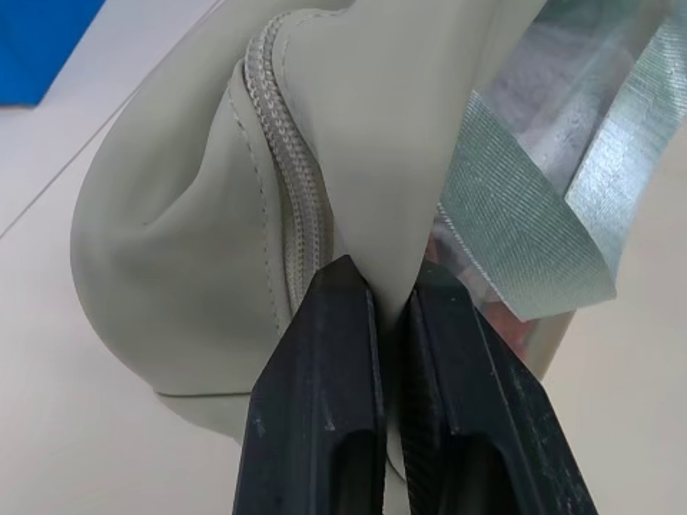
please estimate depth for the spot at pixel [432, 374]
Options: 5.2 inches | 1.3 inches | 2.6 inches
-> 2.6 inches
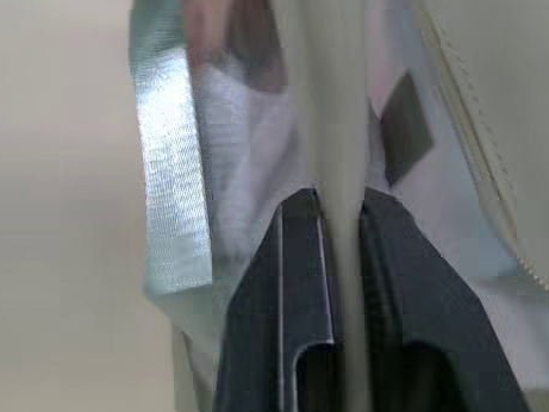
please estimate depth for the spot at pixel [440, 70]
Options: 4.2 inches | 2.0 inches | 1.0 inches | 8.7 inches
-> 4.2 inches
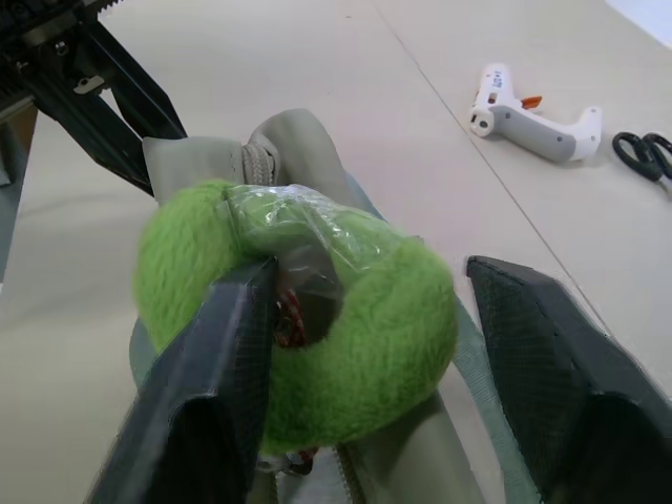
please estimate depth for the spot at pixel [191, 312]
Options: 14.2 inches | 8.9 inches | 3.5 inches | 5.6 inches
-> 3.5 inches
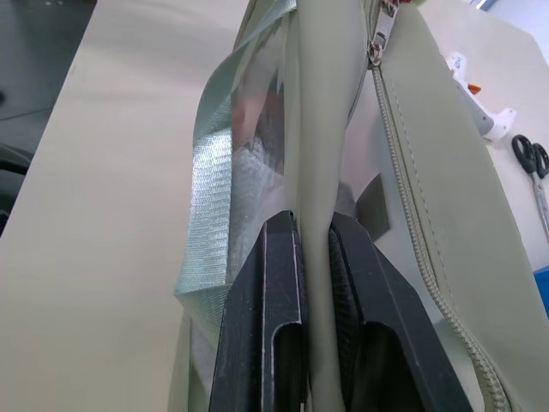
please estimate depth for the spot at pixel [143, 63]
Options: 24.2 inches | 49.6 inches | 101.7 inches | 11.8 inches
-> 11.8 inches
